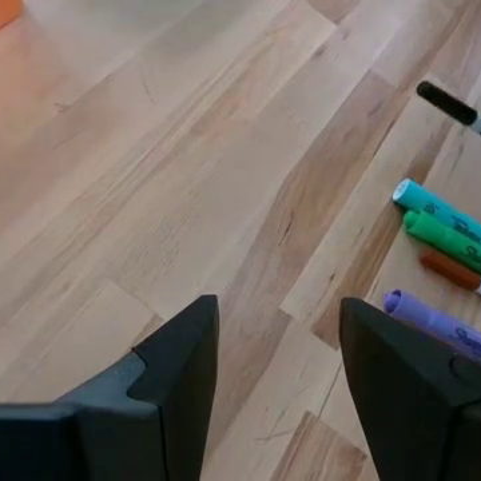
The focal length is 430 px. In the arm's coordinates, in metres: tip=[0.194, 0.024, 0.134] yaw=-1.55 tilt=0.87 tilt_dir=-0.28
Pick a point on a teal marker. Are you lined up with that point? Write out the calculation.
Teal marker: at (412, 195)
Going straight down, the gripper lands at: (180, 395)
Offset right in the picture ≈ 0.153 m
Offset up in the picture ≈ 0.141 m
Picture right, in the arm's axes = (cos(yaw), sin(yaw)) = (cos(-1.55), sin(-1.55)) = (0.021, -1.000)
Picture up, in the arm's axes = (-sin(yaw), cos(yaw)) = (1.000, 0.021)
Move = offset right * picture right + offset up * picture up = 0.153 * (0.021, -1.000) + 0.141 * (1.000, 0.021) = (0.144, -0.150) m
New position = tip + move = (0.194, 0.024) + (0.144, -0.150) = (0.338, -0.126) m
Distance to move = sqrt(0.144^2 + (-0.150)^2) = 0.208 m
Lined up (within 0.02 m)? 0.208 >= 0.02, so no
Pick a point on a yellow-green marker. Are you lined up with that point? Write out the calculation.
Yellow-green marker: at (424, 227)
Going straight down, the gripper lands at: (180, 395)
Offset right in the picture ≈ 0.160 m
Offset up in the picture ≈ 0.117 m
Picture right, in the arm's axes = (cos(yaw), sin(yaw)) = (cos(-1.55), sin(-1.55)) = (0.021, -1.000)
Picture up, in the arm's axes = (-sin(yaw), cos(yaw)) = (1.000, 0.021)
Move = offset right * picture right + offset up * picture up = 0.160 * (0.021, -1.000) + 0.117 * (1.000, 0.021) = (0.120, -0.158) m
New position = tip + move = (0.194, 0.024) + (0.120, -0.158) = (0.314, -0.134) m
Distance to move = sqrt(0.120^2 + (-0.158)^2) = 0.198 m
Lined up (within 0.02 m)? 0.198 >= 0.02, so no
